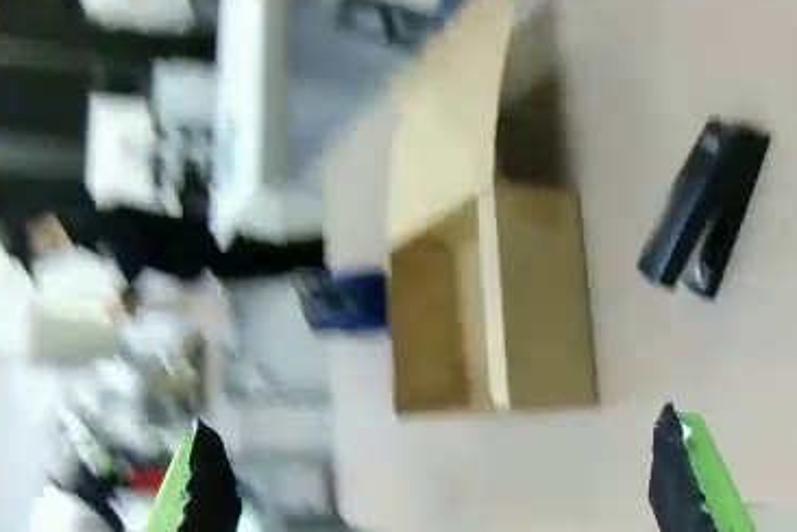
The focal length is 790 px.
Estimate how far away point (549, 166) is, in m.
0.727
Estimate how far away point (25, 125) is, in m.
6.315
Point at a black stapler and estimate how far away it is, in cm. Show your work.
Location: (715, 184)
Edges: (676, 281), (732, 123)
Apparent size = sqrt((732 - 676)^2 + (281 - 123)^2) = 168 px
Physical size ≈ 10.9 cm
Depth = focal length * physical size / apparent size = 790 * 10.9 / 168 = 51.3 cm
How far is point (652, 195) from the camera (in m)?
0.591
